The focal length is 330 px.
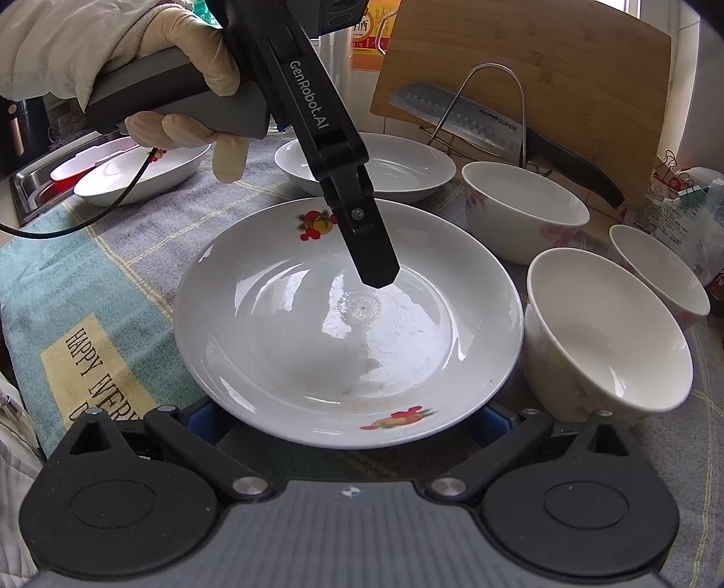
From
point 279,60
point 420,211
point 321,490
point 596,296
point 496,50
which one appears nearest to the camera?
point 321,490

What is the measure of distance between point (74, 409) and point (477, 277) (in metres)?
0.250

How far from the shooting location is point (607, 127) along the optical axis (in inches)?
9.79

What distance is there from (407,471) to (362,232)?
0.105 m

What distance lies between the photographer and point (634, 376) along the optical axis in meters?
0.142

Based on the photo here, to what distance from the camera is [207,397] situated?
0.347 feet

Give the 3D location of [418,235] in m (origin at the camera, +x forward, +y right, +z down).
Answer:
(0.222, 0.046, -0.050)

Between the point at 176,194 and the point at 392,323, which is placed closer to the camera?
the point at 392,323

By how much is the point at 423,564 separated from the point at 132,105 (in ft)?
0.744

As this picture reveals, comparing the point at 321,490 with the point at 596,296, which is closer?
the point at 321,490

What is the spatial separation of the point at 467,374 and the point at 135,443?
12.7cm

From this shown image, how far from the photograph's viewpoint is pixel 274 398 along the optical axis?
13.2cm

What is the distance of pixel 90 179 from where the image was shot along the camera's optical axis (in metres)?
0.316

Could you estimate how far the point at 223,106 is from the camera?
0.148 m

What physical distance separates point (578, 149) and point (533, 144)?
0.182 ft

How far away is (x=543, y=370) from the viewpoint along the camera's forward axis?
5.09 inches

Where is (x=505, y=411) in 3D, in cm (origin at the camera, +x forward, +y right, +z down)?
(9.7, 5.0, 3.3)

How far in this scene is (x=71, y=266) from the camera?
227 mm

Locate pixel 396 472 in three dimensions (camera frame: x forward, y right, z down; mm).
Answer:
(133, 20, 71)

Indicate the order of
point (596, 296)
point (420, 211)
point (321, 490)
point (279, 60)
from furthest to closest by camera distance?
point (420, 211) → point (596, 296) → point (279, 60) → point (321, 490)

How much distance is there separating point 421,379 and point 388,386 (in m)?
0.017

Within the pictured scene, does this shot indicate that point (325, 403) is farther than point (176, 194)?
No

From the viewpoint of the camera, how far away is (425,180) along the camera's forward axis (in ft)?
1.064
